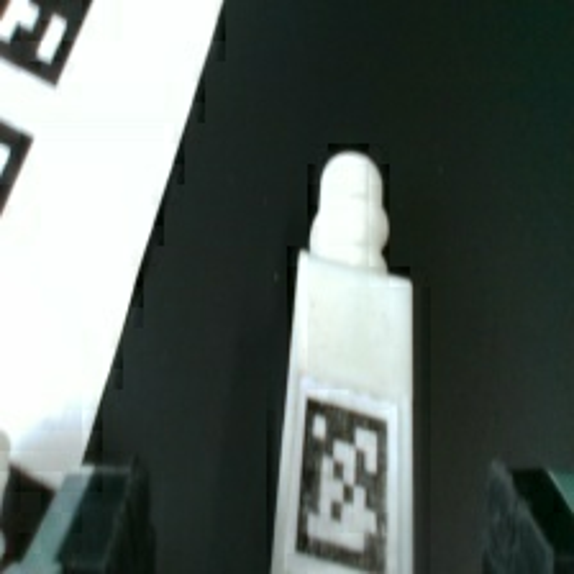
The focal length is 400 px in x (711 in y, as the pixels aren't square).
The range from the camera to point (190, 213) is 14.4 cm.
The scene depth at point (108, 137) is 15.0 cm.
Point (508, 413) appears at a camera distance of 13.3 cm.
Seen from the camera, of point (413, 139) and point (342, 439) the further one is point (413, 139).
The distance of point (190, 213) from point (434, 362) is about 8.9 cm.
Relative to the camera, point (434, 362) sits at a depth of 13.6 cm.
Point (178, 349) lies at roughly 13.0 cm from the camera.
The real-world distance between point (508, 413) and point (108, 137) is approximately 15.0 cm.
